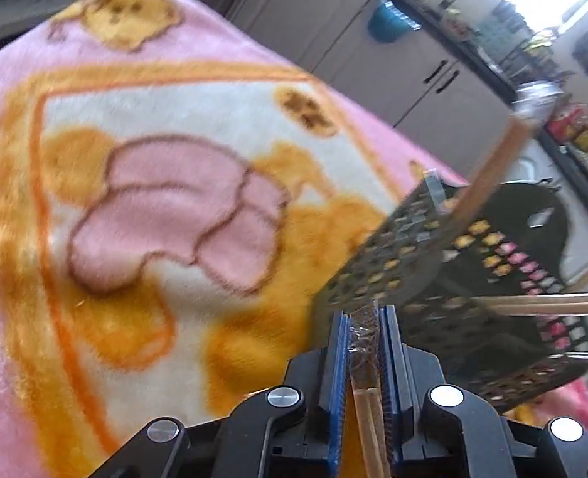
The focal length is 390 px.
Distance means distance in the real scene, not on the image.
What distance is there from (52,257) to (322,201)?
9.28 inches

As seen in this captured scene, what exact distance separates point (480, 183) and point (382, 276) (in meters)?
0.073

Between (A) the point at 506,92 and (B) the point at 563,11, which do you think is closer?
(A) the point at 506,92

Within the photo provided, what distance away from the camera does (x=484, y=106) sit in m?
1.340

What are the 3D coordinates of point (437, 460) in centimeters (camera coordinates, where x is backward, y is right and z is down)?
(-6.4, 2.7, 4.4)

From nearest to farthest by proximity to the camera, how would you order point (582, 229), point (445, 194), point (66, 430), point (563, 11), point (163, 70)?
point (66, 430) < point (445, 194) < point (163, 70) < point (582, 229) < point (563, 11)

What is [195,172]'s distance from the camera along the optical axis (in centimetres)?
27.8

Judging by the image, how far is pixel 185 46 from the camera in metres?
0.391

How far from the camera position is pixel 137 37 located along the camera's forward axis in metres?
0.348

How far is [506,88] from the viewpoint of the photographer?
4.183 ft

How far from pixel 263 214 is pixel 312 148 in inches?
5.33

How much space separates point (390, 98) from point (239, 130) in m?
1.256

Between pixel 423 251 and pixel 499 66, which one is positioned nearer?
pixel 423 251

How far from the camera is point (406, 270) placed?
17.7 cm

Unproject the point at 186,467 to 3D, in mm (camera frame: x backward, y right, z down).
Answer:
(-67, -24, 46)

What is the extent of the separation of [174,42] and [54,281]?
1.052 ft

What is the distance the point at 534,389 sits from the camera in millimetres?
225

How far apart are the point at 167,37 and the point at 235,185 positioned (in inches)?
8.95

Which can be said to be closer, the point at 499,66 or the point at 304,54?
the point at 304,54

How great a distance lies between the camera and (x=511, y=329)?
0.190 meters

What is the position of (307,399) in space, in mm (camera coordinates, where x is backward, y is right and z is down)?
(-82, 2, 36)

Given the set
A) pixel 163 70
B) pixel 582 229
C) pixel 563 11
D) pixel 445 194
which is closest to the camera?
pixel 445 194

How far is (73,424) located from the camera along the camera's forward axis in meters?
0.136
